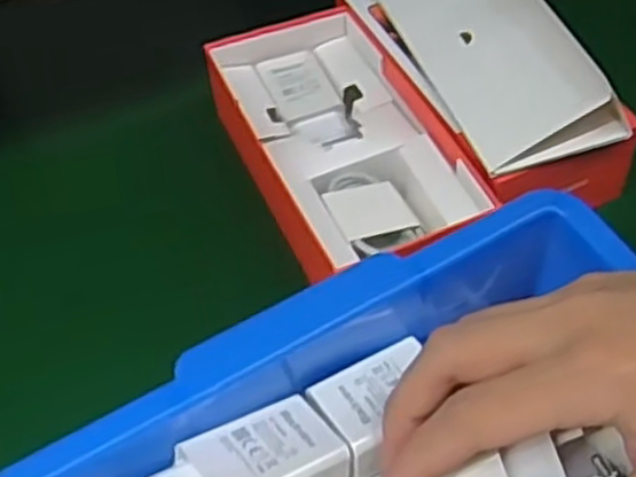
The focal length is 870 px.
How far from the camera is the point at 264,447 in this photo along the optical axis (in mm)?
302

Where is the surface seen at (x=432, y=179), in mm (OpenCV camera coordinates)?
(60, -30, 448)

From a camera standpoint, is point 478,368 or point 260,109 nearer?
point 478,368

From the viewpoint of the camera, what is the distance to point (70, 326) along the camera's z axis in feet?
2.49

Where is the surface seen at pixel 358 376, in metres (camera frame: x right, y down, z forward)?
(0.016, 0.051, 0.327)

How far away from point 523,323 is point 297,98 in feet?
0.84

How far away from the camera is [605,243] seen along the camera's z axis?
324mm

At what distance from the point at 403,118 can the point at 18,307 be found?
1.392 ft

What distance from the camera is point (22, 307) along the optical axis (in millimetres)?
766

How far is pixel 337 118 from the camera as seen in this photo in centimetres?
49.1

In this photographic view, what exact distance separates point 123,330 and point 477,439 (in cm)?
54.3

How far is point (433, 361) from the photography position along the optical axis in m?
0.28

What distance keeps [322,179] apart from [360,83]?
8.2 centimetres

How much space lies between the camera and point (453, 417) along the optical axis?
10.30 inches

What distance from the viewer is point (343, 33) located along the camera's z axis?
519mm

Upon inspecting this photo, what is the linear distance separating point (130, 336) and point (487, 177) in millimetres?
429

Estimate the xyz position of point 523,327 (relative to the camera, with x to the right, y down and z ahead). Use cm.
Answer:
(6.5, 2.8, 27.0)

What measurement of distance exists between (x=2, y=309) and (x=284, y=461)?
52.2 centimetres

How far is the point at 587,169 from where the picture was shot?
1.468 ft
